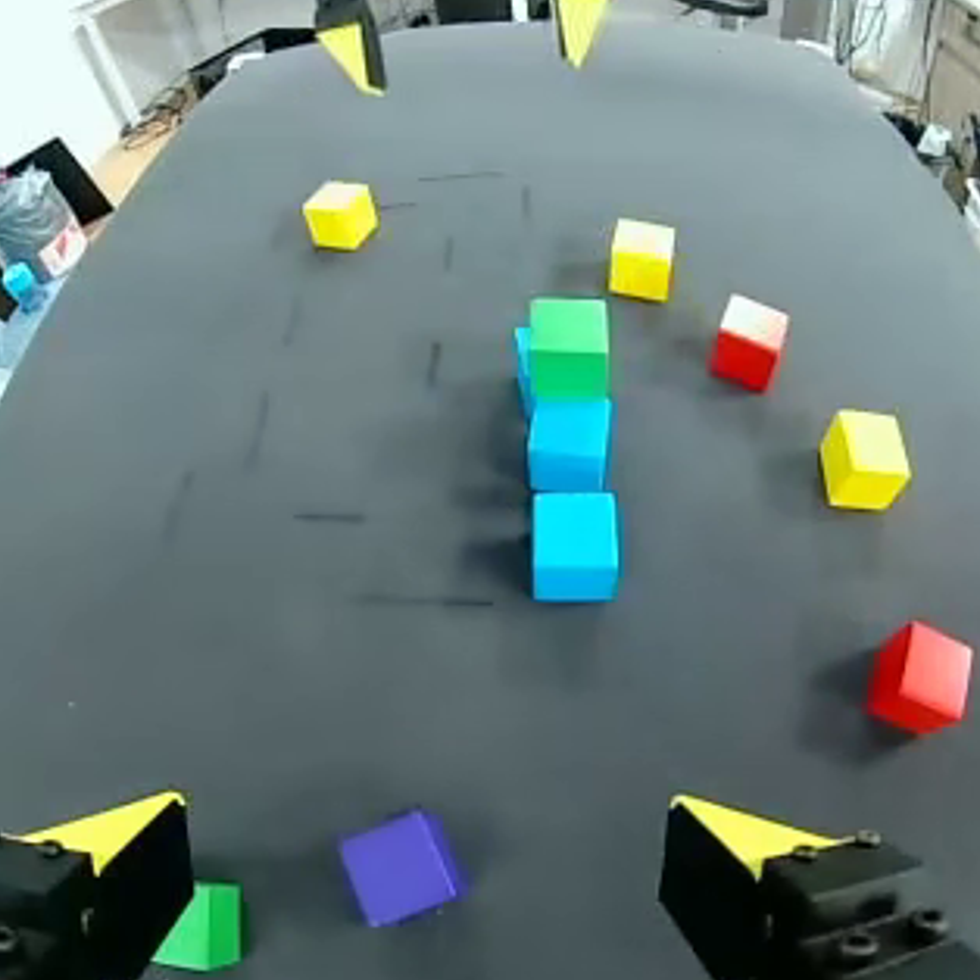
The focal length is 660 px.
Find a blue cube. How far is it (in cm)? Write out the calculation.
Location: (575, 553)
Edges: (577, 494), (577, 600)
Span in the image = 600 - 494 = 106 px
Actual span ≈ 3.9 cm
Distance = focal length · actual span / span in the image = 660 · 3.9 / 106 = 24.3 cm
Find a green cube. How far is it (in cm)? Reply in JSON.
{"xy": [569, 326], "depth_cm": 23.2}
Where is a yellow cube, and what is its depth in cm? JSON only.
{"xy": [869, 472], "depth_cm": 21.9}
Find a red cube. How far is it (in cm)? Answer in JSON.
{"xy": [925, 663], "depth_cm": 18.3}
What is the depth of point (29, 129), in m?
1.772
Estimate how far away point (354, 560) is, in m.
0.272
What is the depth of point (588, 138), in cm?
39.2
